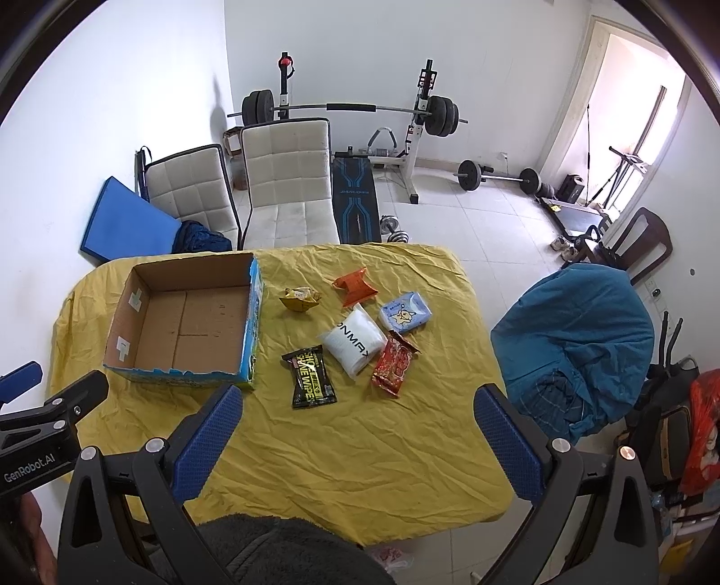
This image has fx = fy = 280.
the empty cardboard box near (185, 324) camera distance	54.3 centimeters.
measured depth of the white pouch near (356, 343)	51.3 centimeters.
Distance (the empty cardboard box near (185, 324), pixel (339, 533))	53.8 centimeters.
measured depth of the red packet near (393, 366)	50.4 centimeters.
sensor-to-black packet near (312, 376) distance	50.9 centimeters.
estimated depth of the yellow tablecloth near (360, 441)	45.9 centimeters.
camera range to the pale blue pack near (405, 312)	57.2 centimeters.
